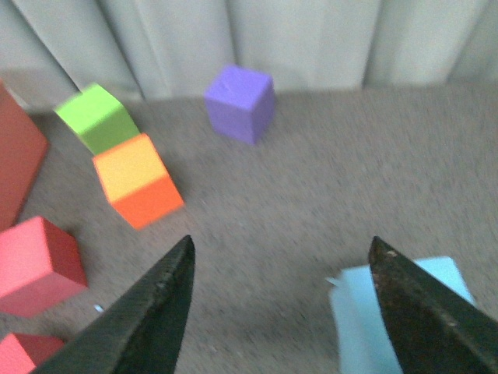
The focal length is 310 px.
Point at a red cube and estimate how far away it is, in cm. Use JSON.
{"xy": [42, 273], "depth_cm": 24.8}
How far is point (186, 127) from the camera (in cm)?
40.4
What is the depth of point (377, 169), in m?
0.36
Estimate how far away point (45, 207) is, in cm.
35.4
